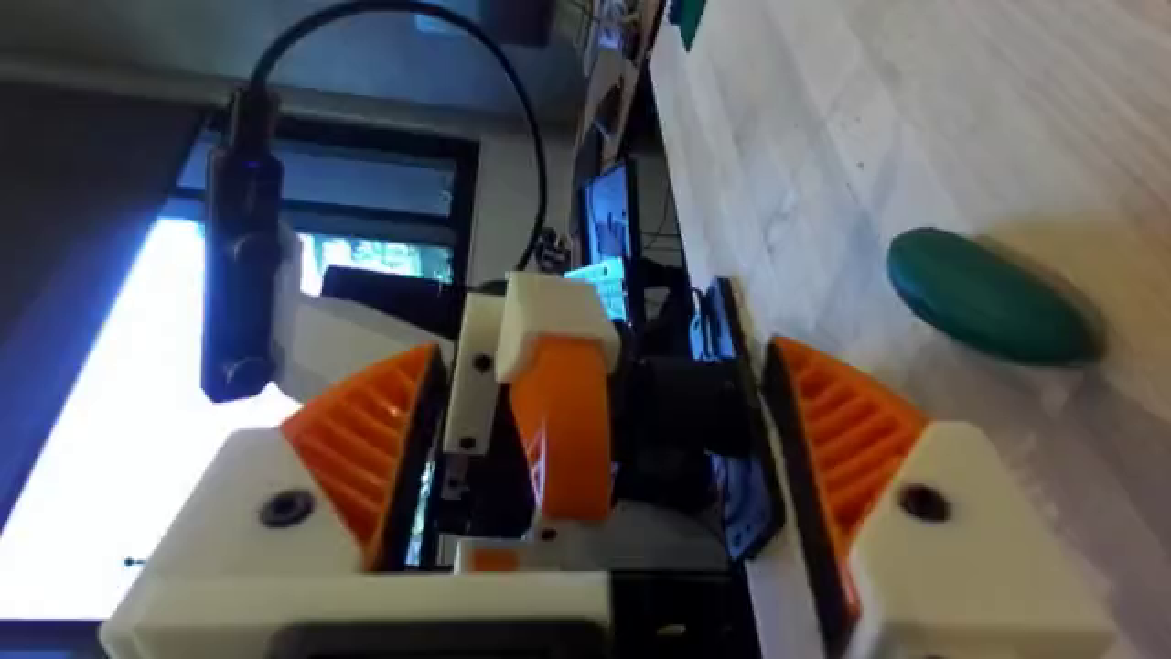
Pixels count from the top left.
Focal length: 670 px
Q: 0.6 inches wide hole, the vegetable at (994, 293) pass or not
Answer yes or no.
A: No
